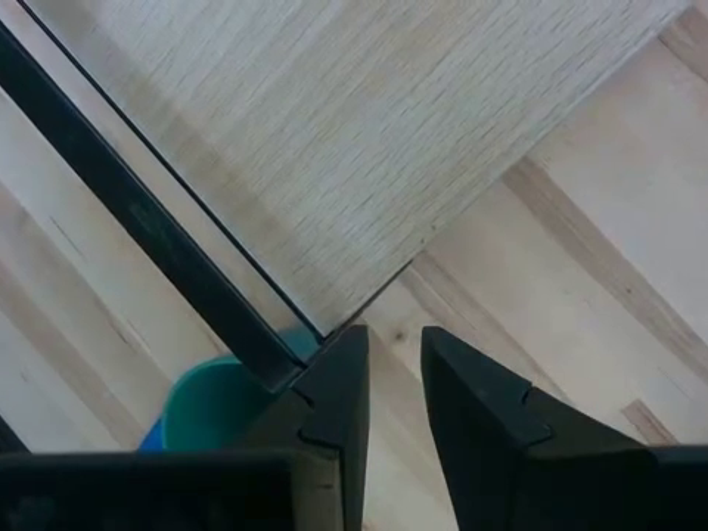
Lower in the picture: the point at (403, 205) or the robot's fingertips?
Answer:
the robot's fingertips
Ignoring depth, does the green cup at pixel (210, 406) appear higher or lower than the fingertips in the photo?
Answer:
lower
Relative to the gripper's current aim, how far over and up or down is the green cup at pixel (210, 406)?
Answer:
left 8.1 centimetres, down 8.5 centimetres
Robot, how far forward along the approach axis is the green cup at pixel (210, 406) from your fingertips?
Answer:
9.2 centimetres
